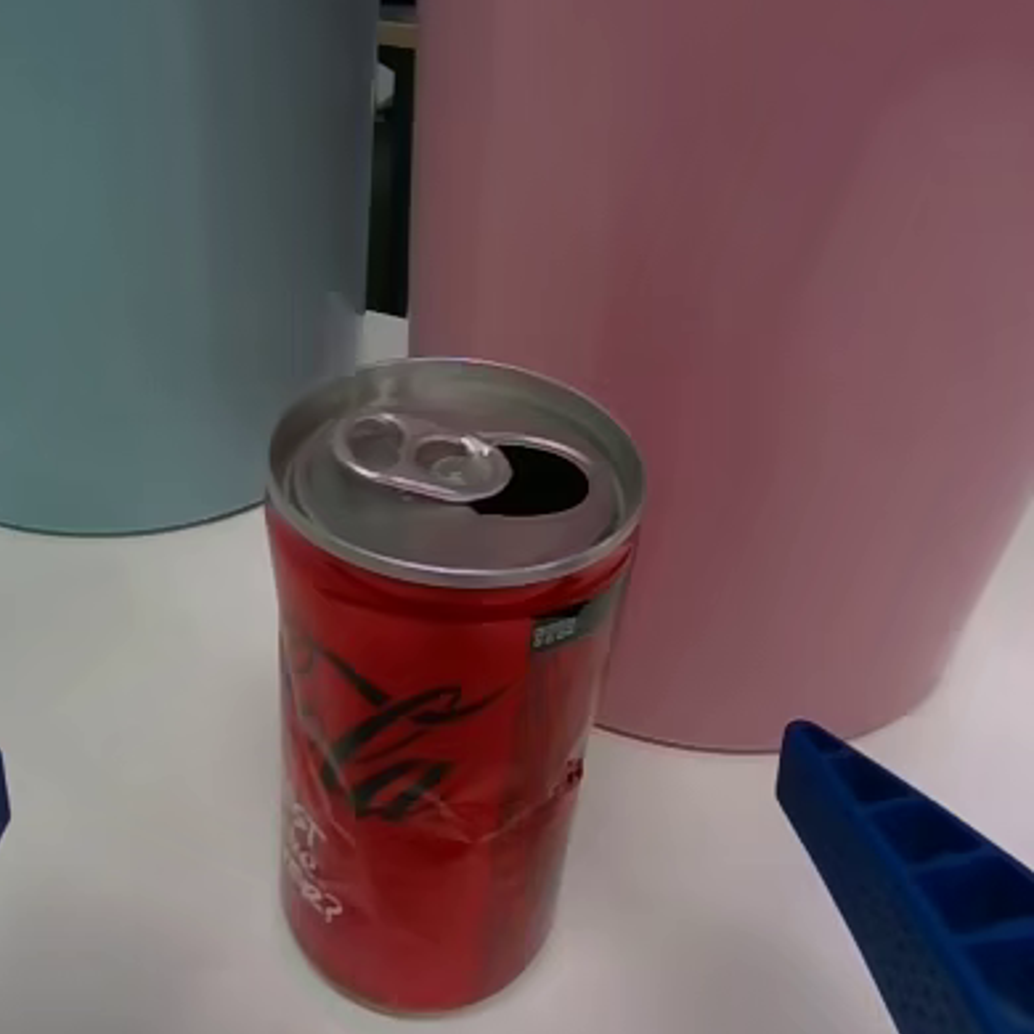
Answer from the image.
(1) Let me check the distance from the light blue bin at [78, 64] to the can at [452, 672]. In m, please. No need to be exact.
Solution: Roughly 0.16 m.
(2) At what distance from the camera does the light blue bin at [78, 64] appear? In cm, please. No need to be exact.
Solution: Somewhere near 21 cm.
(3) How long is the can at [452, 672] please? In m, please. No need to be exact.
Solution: I'd guess 0.11 m.
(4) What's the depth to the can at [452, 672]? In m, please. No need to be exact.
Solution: Its depth is about 0.13 m.
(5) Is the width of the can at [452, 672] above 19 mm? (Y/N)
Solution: Y
